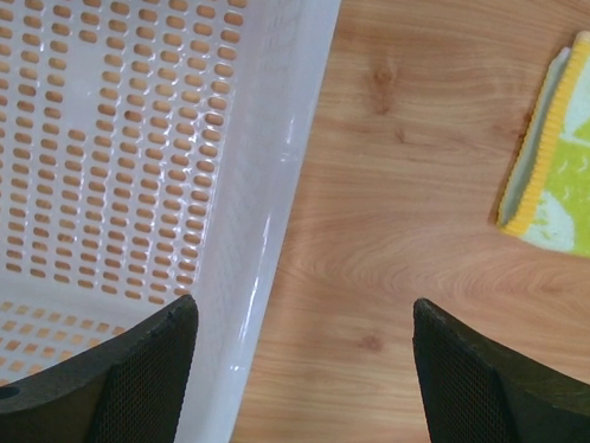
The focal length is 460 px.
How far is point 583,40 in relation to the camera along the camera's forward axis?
0.266 metres

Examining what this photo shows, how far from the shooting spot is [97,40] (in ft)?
0.878

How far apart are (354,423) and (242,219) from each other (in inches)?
7.92

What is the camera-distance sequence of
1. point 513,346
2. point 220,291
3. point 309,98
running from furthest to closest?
point 513,346, point 220,291, point 309,98

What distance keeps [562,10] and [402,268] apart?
0.179 m

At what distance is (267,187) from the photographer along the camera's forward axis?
0.641ft

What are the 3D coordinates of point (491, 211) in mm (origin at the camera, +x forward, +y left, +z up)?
(296, -127, 6)

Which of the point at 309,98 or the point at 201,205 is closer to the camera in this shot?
the point at 309,98

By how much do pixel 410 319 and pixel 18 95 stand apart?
0.281m

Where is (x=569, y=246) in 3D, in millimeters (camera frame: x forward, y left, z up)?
(292, -178, -16)

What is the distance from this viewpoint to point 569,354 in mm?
317

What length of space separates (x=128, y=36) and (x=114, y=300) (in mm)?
164

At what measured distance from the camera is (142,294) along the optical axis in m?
0.307

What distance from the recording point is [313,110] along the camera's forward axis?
0.189 meters

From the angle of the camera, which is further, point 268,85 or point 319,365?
point 319,365

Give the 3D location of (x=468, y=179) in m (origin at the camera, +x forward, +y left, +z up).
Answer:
(0.292, -0.110, 0.027)

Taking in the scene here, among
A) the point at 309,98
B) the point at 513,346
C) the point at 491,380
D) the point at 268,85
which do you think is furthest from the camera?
the point at 513,346

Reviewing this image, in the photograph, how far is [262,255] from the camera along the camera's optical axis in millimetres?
198

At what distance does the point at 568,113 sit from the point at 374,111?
11.6 centimetres

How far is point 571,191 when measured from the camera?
285mm

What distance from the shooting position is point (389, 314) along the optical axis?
12.34 inches

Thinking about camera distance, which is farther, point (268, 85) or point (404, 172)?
point (404, 172)

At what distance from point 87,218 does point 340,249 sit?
0.531 ft
